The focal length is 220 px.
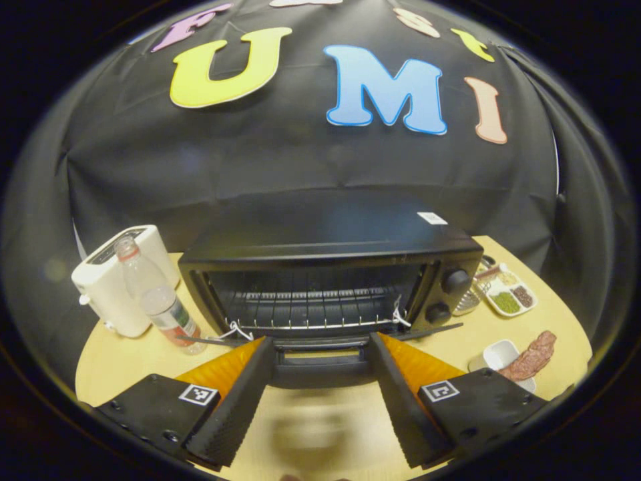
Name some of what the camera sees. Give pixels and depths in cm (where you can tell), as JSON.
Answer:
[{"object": "white toaster", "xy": [119, 281]}, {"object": "clear bottle", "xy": [159, 300]}, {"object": "wire rack", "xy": [316, 310]}, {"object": "meat", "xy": [531, 357]}, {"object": "door handle", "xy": [319, 367]}, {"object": "black electric oven", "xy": [329, 248], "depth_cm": 20.0}]

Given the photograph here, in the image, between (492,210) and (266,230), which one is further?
(492,210)

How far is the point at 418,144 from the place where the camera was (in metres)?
0.470

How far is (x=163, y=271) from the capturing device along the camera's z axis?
0.380 m

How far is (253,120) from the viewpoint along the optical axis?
0.404 m

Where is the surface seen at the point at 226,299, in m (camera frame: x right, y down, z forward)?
(-0.120, 0.085, 0.245)

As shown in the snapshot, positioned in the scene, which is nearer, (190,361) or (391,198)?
(190,361)

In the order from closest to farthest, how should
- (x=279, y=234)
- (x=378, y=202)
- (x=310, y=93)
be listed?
(x=279, y=234) < (x=378, y=202) < (x=310, y=93)

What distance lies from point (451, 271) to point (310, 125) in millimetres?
442

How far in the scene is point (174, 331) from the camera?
219 millimetres

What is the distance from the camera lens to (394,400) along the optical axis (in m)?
0.070

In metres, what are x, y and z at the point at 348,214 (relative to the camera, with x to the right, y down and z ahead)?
(0.037, -0.039, 0.282)

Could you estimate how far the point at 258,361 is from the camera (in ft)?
0.350

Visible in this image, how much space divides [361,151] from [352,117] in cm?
10.1

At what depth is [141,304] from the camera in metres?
0.183

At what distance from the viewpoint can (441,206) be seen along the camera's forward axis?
567 millimetres

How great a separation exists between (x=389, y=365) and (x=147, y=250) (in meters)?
0.460

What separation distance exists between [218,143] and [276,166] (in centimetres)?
16.1
